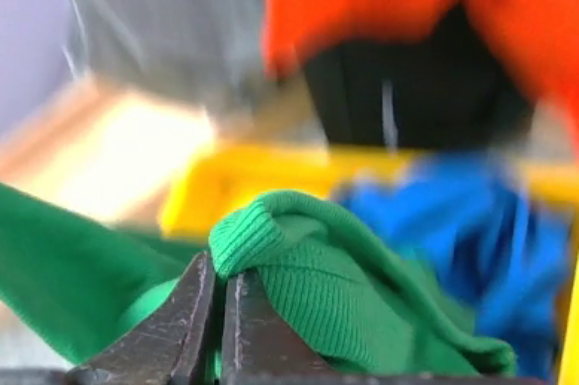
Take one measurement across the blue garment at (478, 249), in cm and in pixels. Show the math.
Real span ≈ 8.5 cm
Edge pixels: (443, 287), (527, 199)
Apparent span = √((527 - 443)² + (287 - 199)²) = 122 px
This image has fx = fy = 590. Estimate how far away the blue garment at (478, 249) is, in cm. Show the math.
Distance from the camera = focal length × real span / apparent span = 590 × 8.5 / 122 = 41.1 cm
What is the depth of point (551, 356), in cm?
38.0
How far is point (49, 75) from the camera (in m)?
0.926
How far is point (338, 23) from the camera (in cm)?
38.5
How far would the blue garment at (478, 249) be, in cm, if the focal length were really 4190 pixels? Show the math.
Distance from the camera = focal length × real span / apparent span = 4190 × 8.5 / 122 = 291.9 cm
